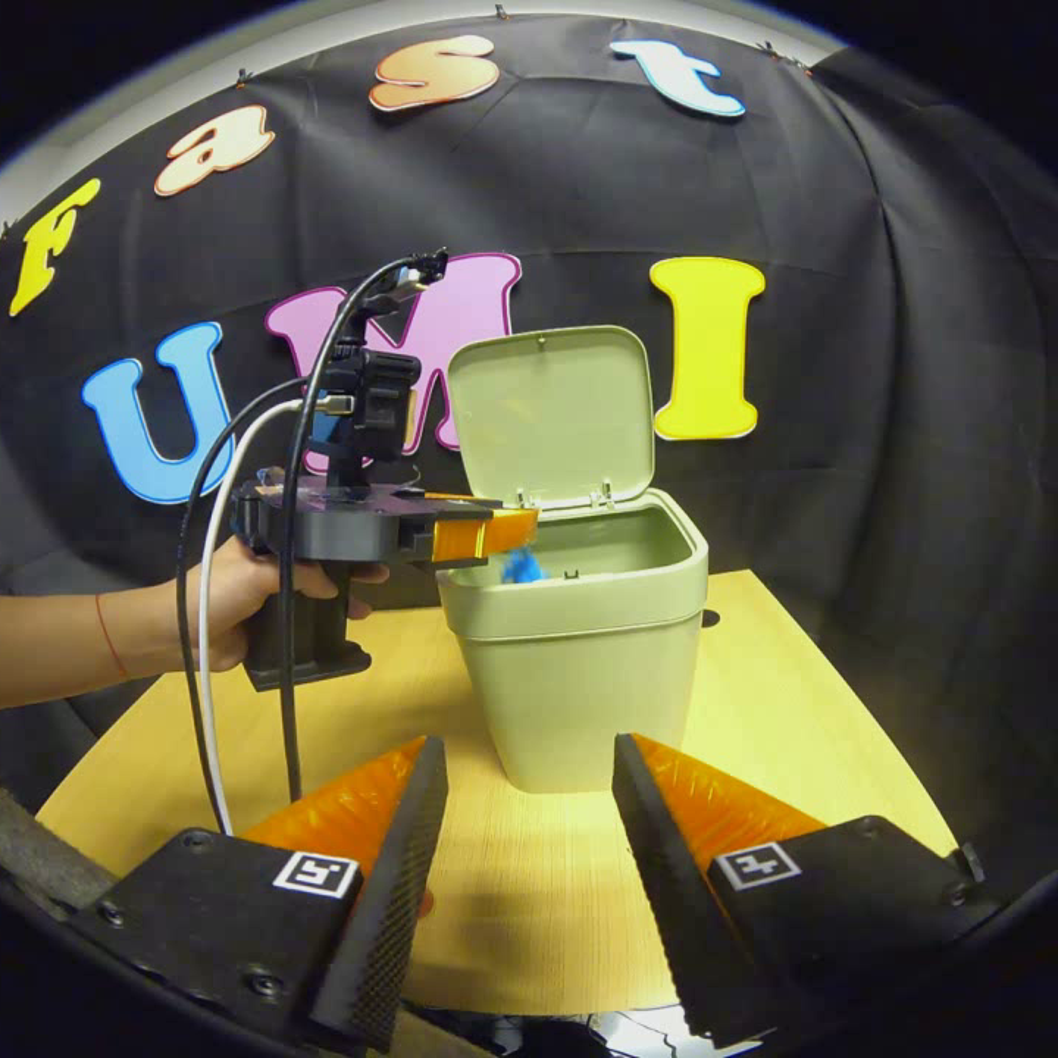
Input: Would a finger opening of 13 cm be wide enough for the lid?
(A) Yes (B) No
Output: B
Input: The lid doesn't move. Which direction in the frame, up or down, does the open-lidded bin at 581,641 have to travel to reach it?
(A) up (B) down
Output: A
